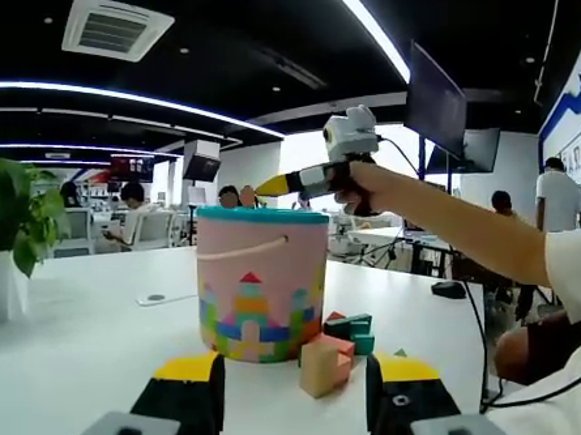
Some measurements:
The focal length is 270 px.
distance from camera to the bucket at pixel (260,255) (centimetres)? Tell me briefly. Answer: The bucket at pixel (260,255) sits 32.5 centimetres from the camera.
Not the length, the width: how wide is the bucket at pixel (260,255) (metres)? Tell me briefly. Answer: The physical width of the bucket at pixel (260,255) comes out to 0.170 metres.
